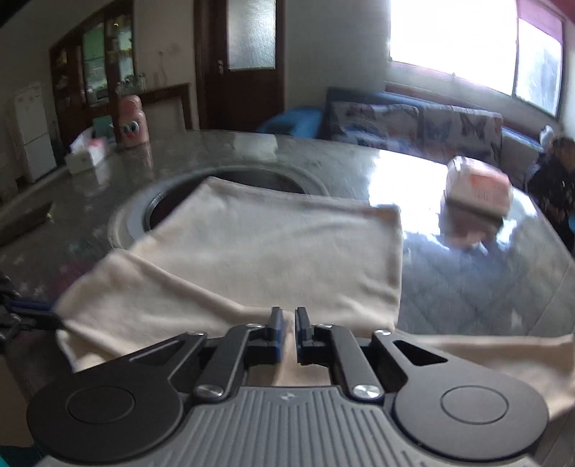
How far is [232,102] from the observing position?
2195 millimetres

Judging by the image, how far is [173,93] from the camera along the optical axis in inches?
77.31

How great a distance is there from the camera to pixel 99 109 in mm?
2109

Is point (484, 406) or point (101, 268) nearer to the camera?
point (484, 406)

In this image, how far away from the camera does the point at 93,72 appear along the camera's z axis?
2688 millimetres

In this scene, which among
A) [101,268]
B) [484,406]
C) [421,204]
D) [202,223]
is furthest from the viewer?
[421,204]

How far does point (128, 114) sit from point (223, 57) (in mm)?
2047

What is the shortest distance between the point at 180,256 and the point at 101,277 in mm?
87

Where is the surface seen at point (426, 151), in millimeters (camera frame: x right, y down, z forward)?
(922, -646, 1512)

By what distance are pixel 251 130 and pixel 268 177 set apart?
2.110 metres

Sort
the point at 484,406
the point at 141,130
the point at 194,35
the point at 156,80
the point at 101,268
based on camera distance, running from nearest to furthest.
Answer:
the point at 484,406
the point at 101,268
the point at 141,130
the point at 194,35
the point at 156,80

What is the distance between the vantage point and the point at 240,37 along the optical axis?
1907 millimetres

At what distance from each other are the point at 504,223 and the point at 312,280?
1.163 feet

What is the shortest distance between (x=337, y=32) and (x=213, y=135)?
1608 millimetres

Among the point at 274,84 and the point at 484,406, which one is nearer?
the point at 484,406

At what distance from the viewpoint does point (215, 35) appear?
6.130ft

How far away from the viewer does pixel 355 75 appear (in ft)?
5.294

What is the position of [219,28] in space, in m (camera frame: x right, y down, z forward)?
(-0.639, -2.078, 1.826)

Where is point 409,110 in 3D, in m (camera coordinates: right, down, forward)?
(0.804, -0.913, 1.463)

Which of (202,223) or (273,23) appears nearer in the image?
(202,223)

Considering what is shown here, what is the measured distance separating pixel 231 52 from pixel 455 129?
2070 millimetres

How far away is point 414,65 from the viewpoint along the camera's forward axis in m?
1.817

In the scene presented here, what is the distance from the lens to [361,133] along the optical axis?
1.527 metres
